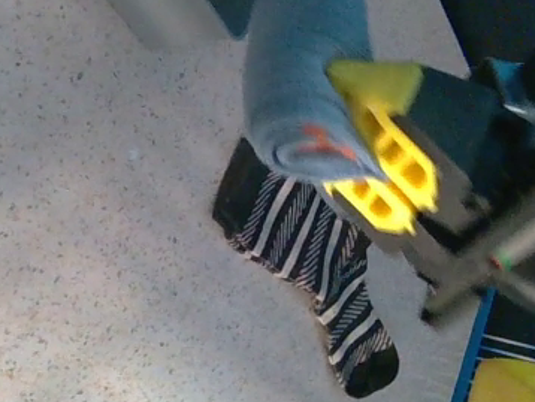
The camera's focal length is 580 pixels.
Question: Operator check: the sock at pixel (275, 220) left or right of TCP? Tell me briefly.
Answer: From the hand's current position, the sock at pixel (275, 220) is to the right.

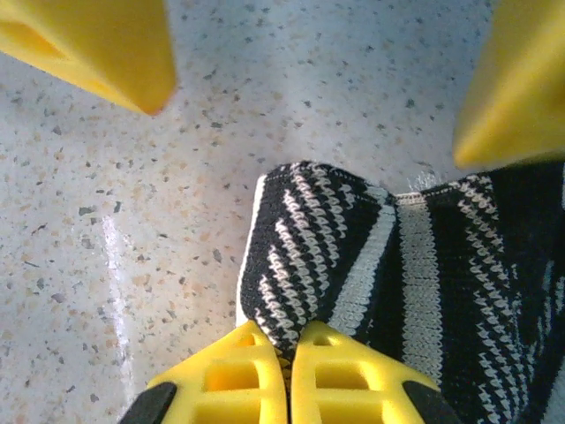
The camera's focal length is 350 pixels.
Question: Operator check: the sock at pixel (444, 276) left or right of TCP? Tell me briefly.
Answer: From the hand's current position, the sock at pixel (444, 276) is to the right.

